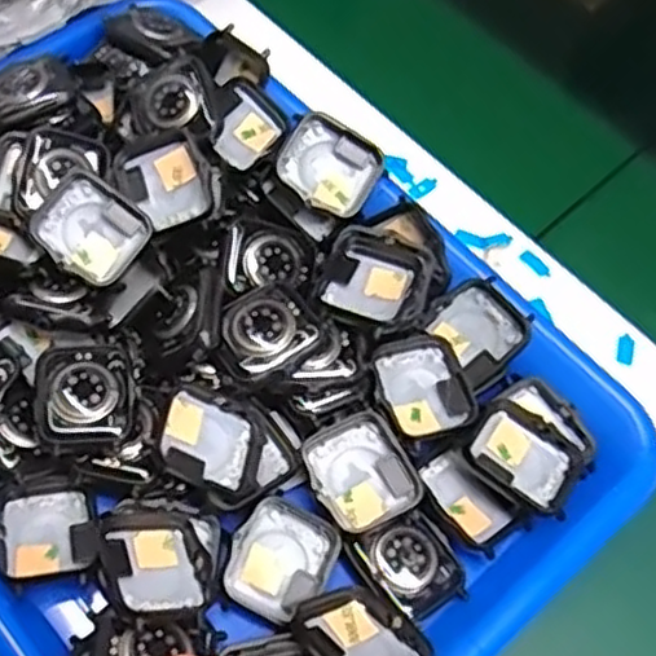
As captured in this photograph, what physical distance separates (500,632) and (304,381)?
0.12 metres

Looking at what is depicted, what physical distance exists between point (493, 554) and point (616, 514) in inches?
1.90

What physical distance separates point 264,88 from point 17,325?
0.16m

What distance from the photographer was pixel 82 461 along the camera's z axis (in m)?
0.32

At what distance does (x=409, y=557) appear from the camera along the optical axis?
0.33 metres

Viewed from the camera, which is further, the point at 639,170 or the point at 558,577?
the point at 639,170

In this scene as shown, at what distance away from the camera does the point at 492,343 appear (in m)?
0.37

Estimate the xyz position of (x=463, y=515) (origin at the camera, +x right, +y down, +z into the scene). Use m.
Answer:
(0.053, 0.075, 0.349)

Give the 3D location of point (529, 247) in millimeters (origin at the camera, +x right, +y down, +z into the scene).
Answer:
(95, -38, 427)

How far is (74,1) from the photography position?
1.300 feet

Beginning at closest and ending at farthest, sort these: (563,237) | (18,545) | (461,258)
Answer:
(18,545) → (461,258) → (563,237)

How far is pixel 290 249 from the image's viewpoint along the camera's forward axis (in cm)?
36.5

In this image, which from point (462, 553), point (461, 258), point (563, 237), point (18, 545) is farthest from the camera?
point (563, 237)

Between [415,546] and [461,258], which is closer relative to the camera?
[415,546]

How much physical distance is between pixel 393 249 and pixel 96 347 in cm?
13.1

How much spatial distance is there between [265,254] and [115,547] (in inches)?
5.22

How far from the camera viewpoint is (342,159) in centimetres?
39.2

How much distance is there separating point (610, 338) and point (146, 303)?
0.21m

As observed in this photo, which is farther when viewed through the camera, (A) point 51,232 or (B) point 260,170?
(B) point 260,170

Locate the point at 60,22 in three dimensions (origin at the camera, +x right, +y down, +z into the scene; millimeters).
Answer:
(-125, -143, 398)

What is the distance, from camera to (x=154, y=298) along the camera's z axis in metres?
0.35

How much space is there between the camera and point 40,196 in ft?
1.14

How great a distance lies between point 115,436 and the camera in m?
0.31
